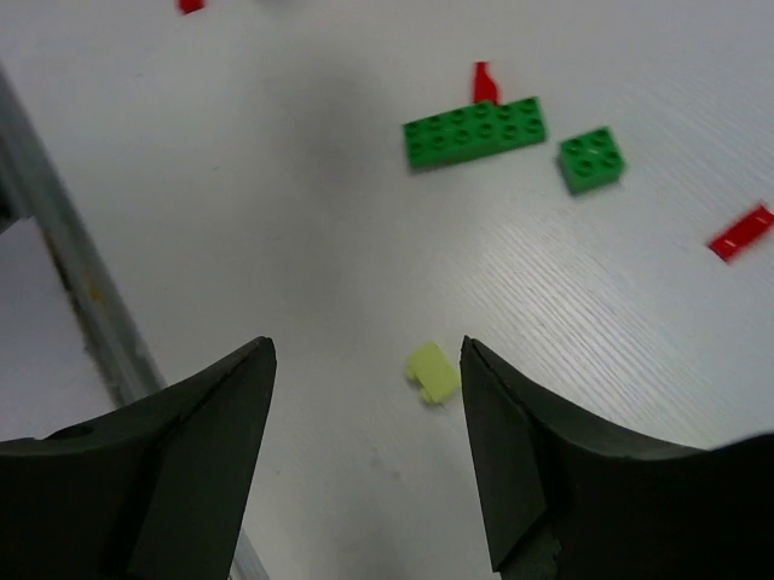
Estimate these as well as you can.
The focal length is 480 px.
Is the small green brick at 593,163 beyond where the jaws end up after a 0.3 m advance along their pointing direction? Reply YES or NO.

NO

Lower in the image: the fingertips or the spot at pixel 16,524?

the spot at pixel 16,524

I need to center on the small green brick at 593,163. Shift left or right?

right

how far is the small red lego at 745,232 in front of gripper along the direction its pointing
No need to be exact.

12 cm

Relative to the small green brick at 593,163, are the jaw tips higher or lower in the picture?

lower

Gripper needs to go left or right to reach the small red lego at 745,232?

right

